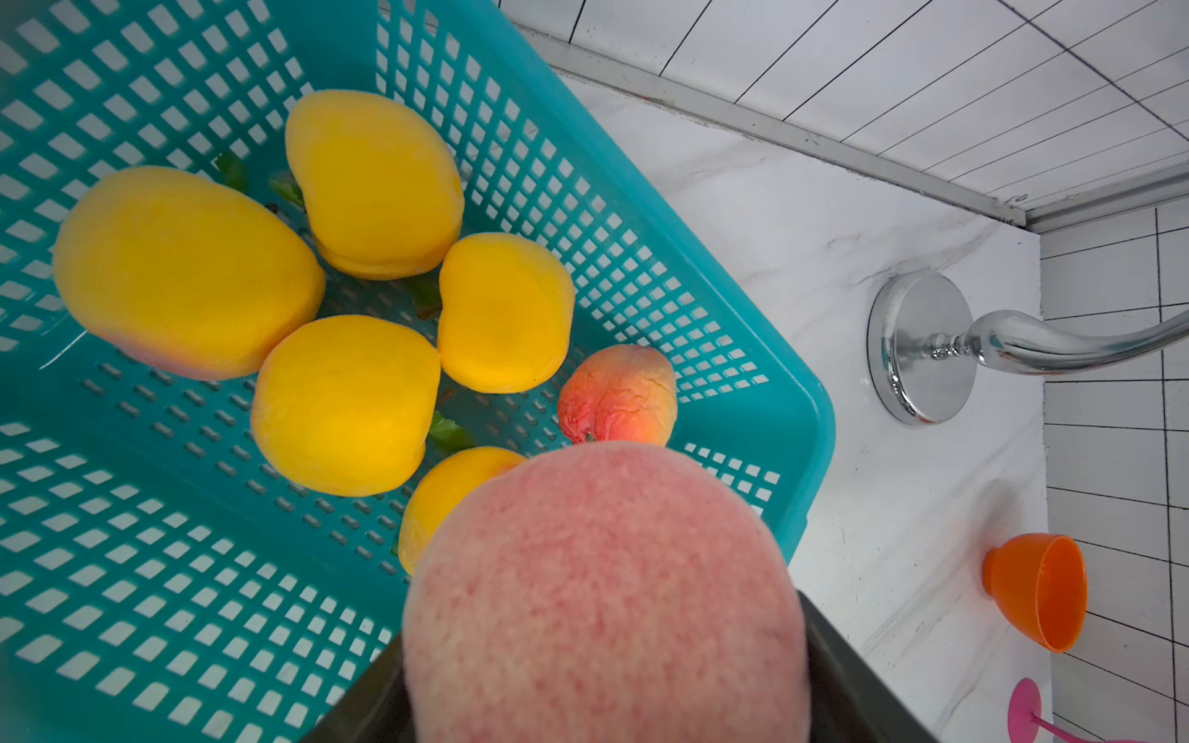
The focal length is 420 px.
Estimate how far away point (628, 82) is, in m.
0.323
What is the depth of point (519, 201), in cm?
22.9
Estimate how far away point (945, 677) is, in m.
0.440
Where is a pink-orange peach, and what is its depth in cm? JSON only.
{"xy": [604, 607], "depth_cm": 6.0}
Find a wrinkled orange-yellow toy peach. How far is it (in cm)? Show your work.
Position in the image: (617, 404)
Endpoints: (561, 392), (676, 395)
Size in the image = √((676 - 561)² + (395 - 392)²) = 115 px
Physical size ≈ 6.4 cm
Depth = focal length · physical size / size in the image = 420 · 6.4 / 115 = 23.4 cm
